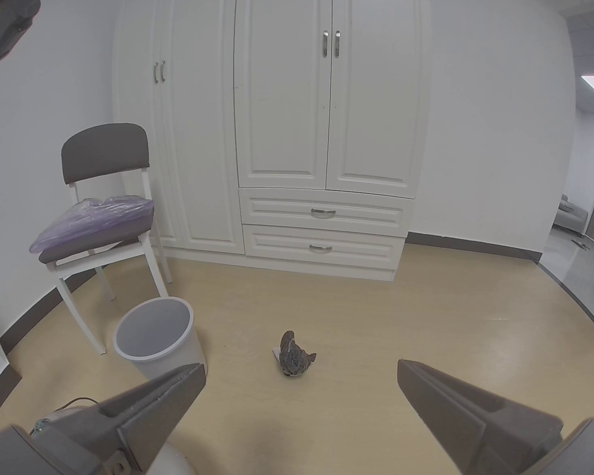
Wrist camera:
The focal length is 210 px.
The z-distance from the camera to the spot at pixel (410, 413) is 42.8 centimeters.
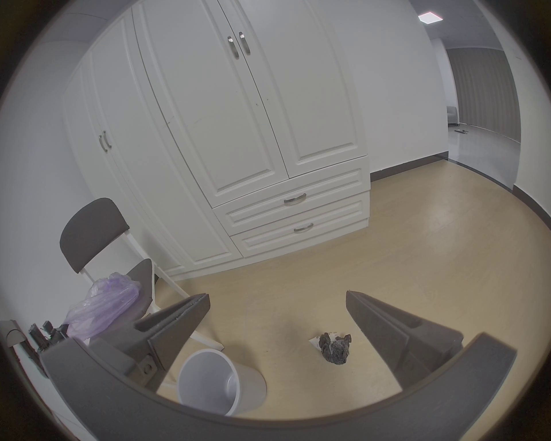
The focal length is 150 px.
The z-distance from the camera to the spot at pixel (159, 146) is 51.7 centimeters.
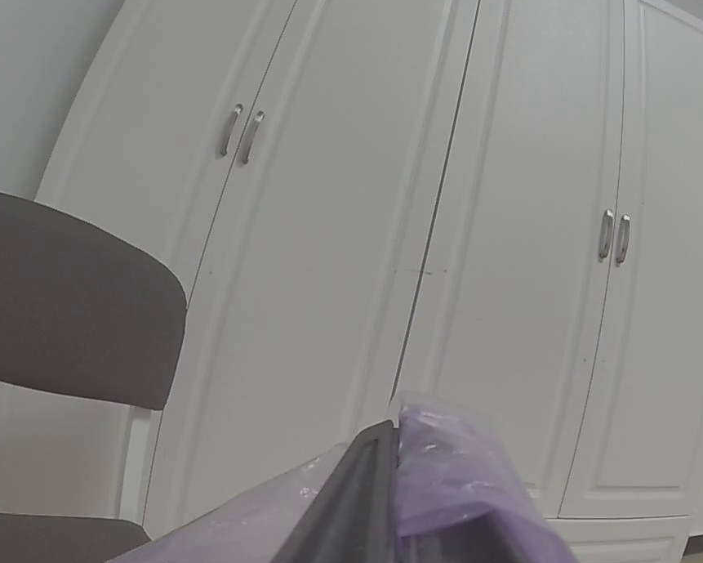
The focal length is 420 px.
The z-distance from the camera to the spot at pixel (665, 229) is 80.0 centimeters.
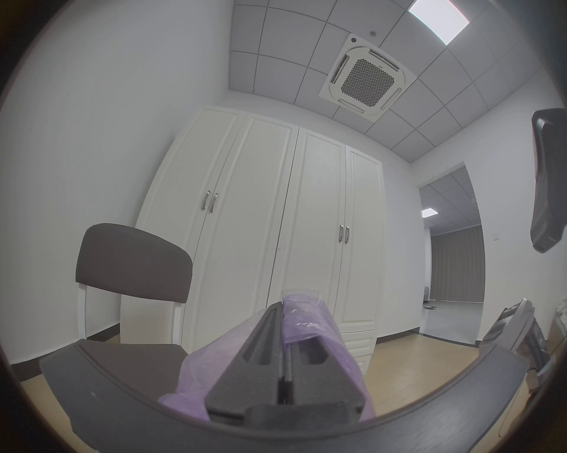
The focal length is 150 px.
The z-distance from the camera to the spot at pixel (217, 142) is 84.1 centimeters.
